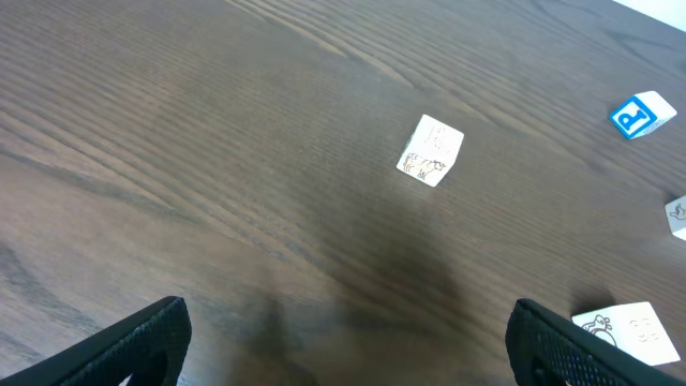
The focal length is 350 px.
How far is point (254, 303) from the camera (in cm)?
17.7
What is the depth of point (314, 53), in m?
0.28
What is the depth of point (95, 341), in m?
0.07
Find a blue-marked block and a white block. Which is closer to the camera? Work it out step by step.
Blue-marked block: at (641, 113), depth ≈ 30.3 cm
White block: at (431, 150), depth ≈ 21.7 cm
Depths: 21.7 < 30.3
Closer to the camera: white block
